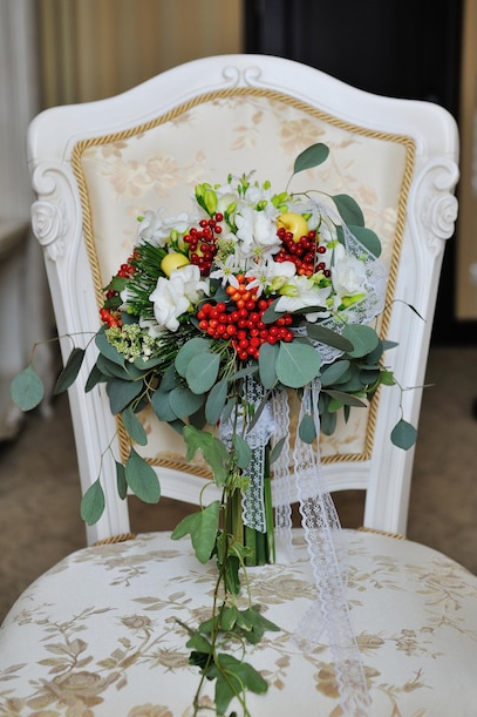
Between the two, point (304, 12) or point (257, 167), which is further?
point (304, 12)

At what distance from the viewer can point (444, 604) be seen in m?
1.02

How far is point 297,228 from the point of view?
100 centimetres

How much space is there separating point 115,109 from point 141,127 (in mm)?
42

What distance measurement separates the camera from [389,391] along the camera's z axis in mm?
1276

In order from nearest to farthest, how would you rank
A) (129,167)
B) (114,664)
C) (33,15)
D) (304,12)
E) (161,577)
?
(114,664)
(161,577)
(129,167)
(33,15)
(304,12)

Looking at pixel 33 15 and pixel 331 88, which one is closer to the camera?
pixel 331 88

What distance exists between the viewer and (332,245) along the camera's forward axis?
3.30ft

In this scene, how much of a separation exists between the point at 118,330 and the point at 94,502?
19cm

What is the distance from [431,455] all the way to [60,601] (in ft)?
7.19

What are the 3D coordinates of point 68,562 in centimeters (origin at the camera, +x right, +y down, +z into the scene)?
(-21, 25, 115)

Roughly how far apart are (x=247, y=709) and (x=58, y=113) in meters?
0.80

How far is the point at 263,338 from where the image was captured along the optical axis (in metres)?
0.96

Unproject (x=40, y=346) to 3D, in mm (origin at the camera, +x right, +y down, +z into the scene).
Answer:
(-750, -44, 3559)

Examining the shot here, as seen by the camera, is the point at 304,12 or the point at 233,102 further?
the point at 304,12

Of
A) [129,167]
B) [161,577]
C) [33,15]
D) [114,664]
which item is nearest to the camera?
[114,664]

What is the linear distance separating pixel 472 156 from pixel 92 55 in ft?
6.24

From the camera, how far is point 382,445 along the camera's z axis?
4.22ft

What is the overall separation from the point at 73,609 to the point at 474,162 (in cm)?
405

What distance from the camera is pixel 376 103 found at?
125cm

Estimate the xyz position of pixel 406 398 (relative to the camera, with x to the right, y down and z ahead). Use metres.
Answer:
(0.23, 0.05, 1.27)

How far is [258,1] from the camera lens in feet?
15.1

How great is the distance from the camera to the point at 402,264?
49.4 inches
